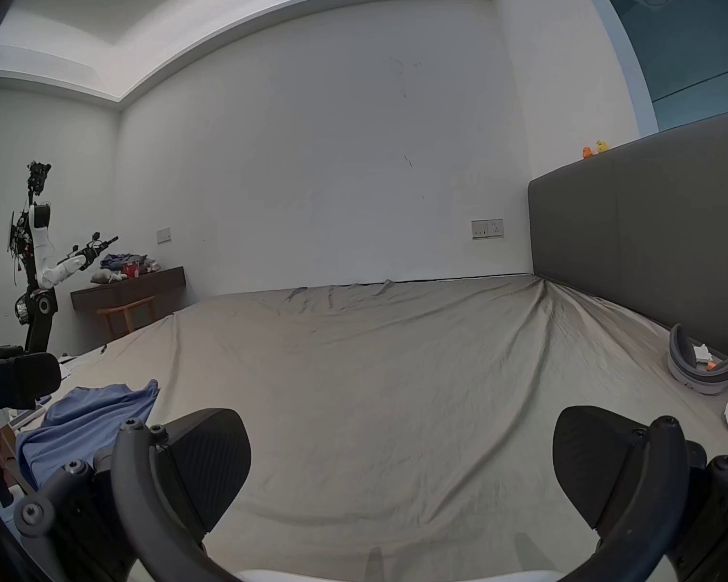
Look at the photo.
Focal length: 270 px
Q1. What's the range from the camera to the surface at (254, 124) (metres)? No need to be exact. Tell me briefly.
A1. I'd estimate 1.4 m.

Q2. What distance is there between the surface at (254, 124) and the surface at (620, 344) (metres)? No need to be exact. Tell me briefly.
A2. Estimated: 1.9 m.

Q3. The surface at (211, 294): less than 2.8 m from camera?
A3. yes

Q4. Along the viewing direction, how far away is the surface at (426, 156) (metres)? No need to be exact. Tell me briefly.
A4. That's 1.3 m.

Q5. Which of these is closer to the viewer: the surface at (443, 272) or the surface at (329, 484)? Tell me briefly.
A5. The surface at (329, 484) is in front.

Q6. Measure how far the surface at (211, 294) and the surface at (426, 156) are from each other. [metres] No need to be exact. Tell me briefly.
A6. It comes to 1.6 m.

